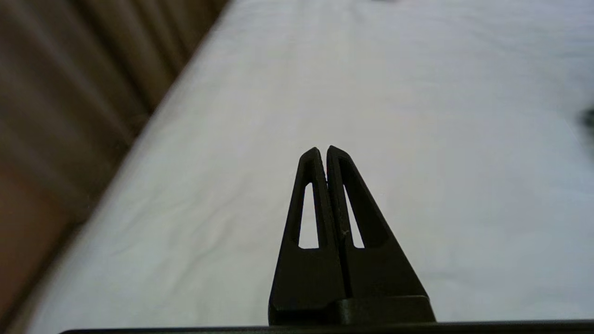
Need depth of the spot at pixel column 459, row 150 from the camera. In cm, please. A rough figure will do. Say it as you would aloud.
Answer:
Thirty-nine centimetres
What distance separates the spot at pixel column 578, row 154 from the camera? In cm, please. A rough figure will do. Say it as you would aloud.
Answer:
Thirty-six centimetres
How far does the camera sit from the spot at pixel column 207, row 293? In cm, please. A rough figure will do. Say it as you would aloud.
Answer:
Thirty-one centimetres
